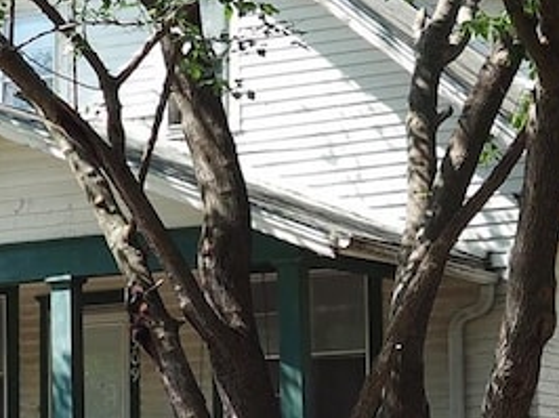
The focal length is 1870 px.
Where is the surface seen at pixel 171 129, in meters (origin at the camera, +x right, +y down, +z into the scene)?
(-1.15, -0.85, 19.85)

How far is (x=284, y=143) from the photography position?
19264mm

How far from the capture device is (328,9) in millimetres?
19039

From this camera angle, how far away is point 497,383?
488 inches

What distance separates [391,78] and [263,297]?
100 inches

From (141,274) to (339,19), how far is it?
6.48 m

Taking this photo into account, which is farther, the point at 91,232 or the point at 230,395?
the point at 91,232

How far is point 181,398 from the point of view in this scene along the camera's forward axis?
13.2m

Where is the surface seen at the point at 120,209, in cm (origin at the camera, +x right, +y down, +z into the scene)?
(-116, 0, 1371)

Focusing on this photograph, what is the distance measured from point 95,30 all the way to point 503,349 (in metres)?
9.59

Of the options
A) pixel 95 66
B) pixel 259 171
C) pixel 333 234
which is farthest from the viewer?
pixel 259 171

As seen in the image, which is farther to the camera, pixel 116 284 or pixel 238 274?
pixel 116 284

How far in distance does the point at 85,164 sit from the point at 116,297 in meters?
6.10

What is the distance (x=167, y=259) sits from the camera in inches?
509

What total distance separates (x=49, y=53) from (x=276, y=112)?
3.06 m

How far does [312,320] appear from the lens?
1844 cm

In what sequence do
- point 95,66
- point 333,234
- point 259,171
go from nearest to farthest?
1. point 95,66
2. point 333,234
3. point 259,171

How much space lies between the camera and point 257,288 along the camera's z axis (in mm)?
18936

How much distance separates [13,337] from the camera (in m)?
19.7

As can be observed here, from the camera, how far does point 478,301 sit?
17.6 m

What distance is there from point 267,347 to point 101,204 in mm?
5394

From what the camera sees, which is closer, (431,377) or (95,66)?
(95,66)

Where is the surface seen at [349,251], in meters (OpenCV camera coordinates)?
(0.59, 0.35, 15.69)
